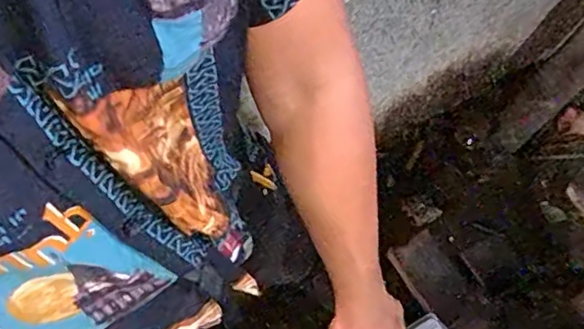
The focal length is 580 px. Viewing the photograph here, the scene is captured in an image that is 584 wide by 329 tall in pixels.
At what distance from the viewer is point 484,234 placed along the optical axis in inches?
54.08

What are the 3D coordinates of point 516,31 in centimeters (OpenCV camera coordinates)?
(53.4, -31.5, 138.5)

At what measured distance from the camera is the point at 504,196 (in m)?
1.405

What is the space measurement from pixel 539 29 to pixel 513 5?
30.3 centimetres

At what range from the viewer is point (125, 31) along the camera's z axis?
26.2 cm

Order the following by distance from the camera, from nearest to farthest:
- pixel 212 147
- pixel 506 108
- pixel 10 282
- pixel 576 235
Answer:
pixel 10 282 → pixel 212 147 → pixel 576 235 → pixel 506 108

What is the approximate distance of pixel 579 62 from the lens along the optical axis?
145.8 cm

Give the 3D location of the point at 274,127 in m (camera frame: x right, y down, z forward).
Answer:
(-0.012, -0.026, 0.412)

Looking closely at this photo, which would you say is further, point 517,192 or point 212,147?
point 517,192

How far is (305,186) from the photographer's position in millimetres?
438

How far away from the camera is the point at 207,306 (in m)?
0.496

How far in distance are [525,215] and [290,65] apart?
1185mm

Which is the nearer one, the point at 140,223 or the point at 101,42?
the point at 101,42

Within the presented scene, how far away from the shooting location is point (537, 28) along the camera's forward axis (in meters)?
1.500

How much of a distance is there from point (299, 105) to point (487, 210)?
1.113 m

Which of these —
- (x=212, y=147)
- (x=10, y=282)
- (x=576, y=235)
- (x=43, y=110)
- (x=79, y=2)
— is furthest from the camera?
(x=576, y=235)

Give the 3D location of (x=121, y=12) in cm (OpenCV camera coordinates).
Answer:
(-7.4, -6.6, 25.3)

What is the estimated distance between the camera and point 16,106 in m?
0.260

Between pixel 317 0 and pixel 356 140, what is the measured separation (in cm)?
11.6

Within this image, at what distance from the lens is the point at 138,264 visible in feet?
1.231

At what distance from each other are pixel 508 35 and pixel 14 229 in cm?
130.0

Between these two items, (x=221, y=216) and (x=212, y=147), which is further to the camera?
(x=212, y=147)

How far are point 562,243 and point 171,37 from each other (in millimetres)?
1279
